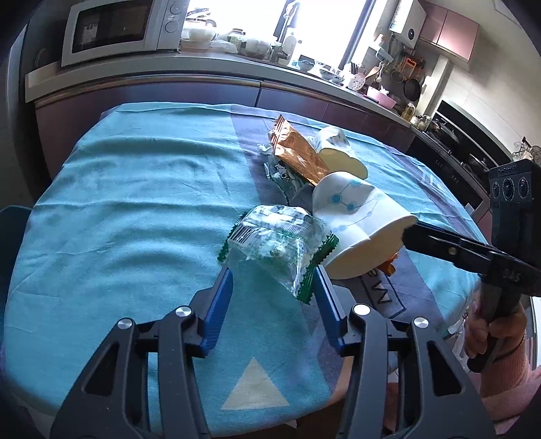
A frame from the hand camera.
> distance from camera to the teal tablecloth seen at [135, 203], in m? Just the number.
0.139
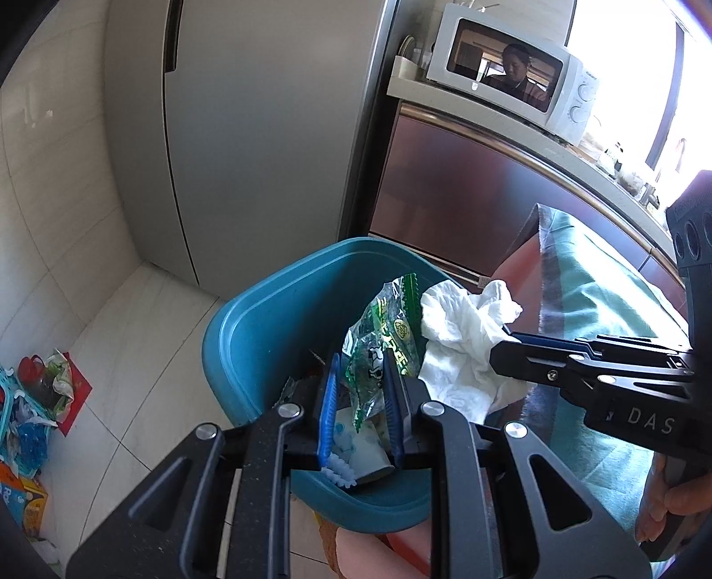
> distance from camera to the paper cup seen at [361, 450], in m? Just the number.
0.215
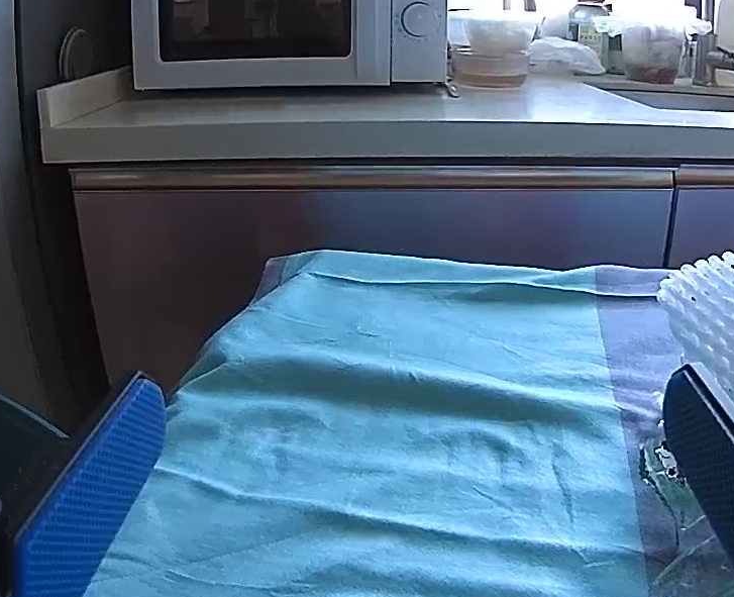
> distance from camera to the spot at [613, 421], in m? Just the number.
0.290
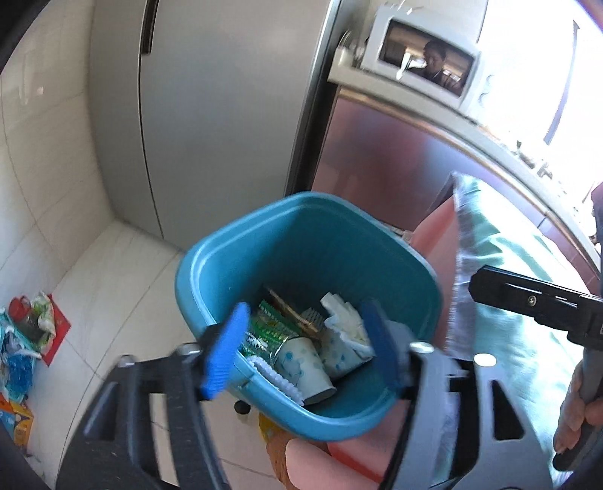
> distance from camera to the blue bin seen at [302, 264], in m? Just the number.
0.285
